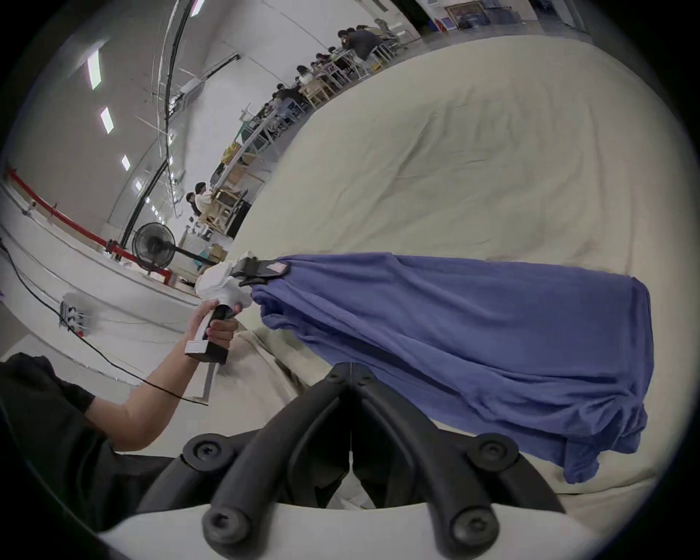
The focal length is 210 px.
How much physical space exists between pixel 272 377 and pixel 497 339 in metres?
0.374

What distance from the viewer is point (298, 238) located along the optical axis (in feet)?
1.664

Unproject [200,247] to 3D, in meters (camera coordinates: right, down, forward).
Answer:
(-3.088, -0.691, 3.549)

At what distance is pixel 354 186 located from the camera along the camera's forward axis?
1.408 ft

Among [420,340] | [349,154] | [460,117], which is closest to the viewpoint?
[420,340]

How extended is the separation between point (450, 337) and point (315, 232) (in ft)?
1.210

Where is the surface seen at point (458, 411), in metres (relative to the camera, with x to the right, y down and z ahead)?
(0.111, 0.134, 0.167)

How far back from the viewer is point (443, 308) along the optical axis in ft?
0.699

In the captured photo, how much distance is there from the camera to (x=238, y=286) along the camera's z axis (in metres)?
0.367

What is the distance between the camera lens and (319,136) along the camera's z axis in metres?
0.792

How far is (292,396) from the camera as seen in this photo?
0.324m

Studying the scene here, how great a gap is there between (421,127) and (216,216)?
419.0 cm

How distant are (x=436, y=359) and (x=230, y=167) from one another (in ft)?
4.578

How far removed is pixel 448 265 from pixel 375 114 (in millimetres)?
600

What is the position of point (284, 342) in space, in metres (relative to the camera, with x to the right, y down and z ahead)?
(-0.134, 0.127, 0.398)

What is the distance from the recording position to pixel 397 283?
0.841 feet

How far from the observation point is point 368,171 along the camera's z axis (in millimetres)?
417

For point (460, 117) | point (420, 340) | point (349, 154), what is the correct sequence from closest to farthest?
point (420, 340) < point (460, 117) < point (349, 154)

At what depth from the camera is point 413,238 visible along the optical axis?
0.281m

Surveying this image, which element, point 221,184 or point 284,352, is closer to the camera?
point 284,352

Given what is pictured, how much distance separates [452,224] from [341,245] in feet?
0.667

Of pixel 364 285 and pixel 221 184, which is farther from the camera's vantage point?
pixel 221 184

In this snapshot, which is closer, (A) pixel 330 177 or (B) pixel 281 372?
(B) pixel 281 372
